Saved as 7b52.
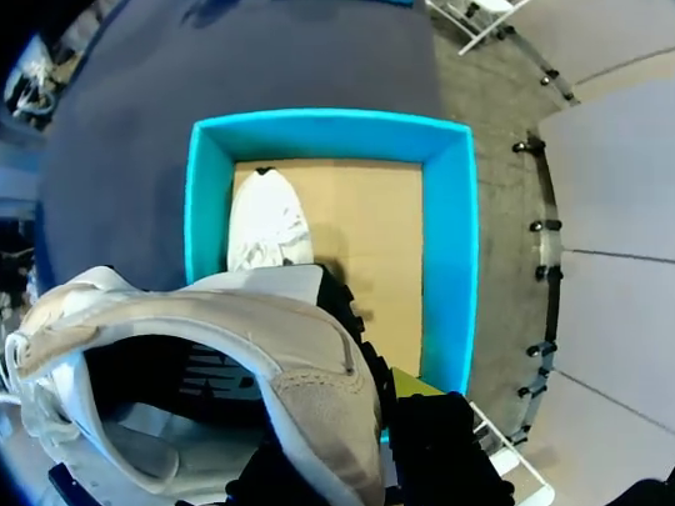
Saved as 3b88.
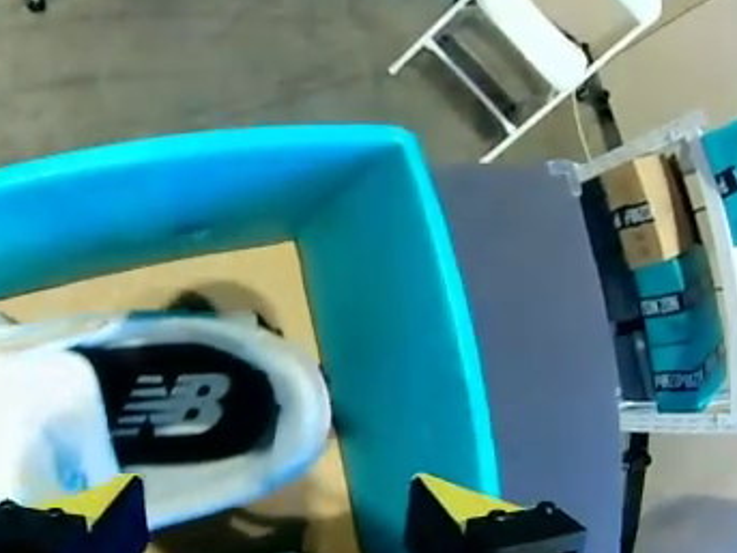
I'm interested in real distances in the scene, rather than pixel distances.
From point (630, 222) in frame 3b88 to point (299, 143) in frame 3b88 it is 124 cm.
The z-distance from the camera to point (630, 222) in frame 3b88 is 111 cm.
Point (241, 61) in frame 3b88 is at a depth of 117 cm.
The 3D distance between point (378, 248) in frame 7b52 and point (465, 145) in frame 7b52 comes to 19 cm.
